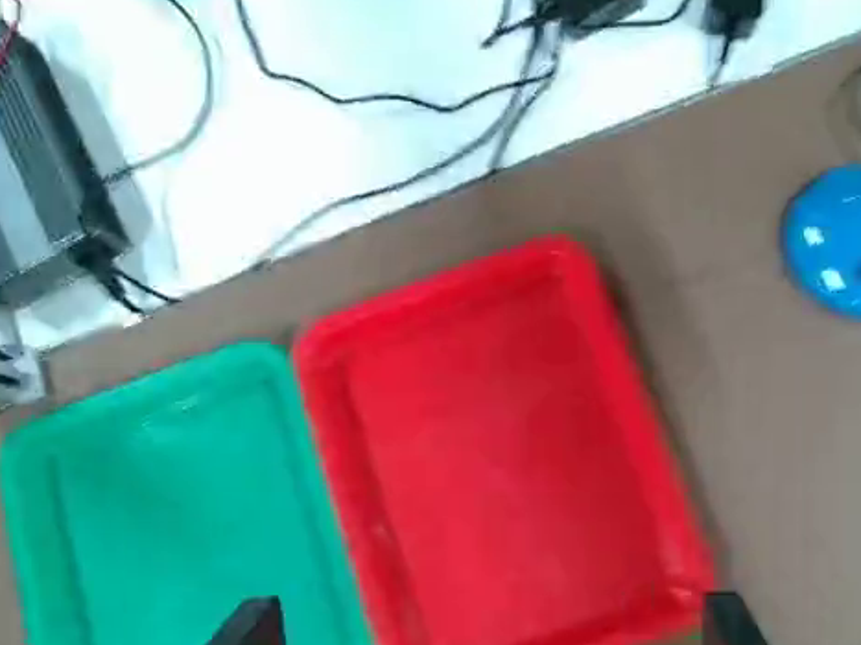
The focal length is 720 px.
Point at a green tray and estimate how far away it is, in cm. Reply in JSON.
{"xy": [165, 500], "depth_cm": 60.8}
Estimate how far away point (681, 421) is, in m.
0.601
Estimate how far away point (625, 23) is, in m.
0.677
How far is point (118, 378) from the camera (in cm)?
63.5
